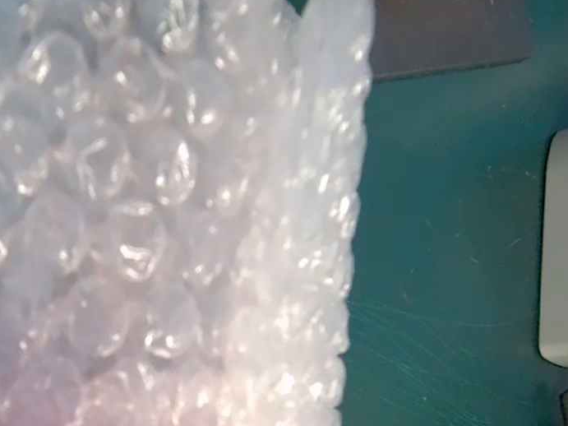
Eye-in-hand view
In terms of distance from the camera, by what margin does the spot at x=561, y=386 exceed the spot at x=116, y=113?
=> 27.2 cm
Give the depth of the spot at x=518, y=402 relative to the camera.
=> 31.8 cm
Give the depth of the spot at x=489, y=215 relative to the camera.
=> 31.6 cm
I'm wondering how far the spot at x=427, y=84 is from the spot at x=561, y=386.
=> 17.1 cm
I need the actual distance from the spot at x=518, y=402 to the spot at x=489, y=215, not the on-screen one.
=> 8.9 cm
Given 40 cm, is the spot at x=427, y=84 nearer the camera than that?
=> yes
